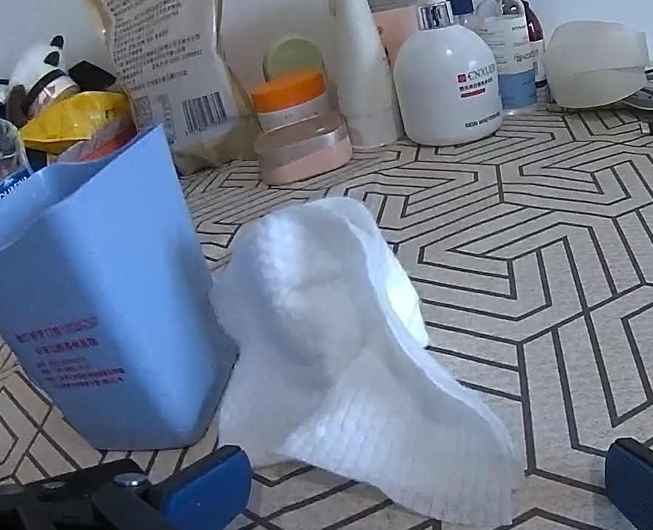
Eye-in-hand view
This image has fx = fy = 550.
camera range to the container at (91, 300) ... 15 centimetres
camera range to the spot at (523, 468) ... 13 centimetres
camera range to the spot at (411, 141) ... 37 centimetres
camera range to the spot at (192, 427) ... 18 centimetres
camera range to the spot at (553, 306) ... 19 centimetres
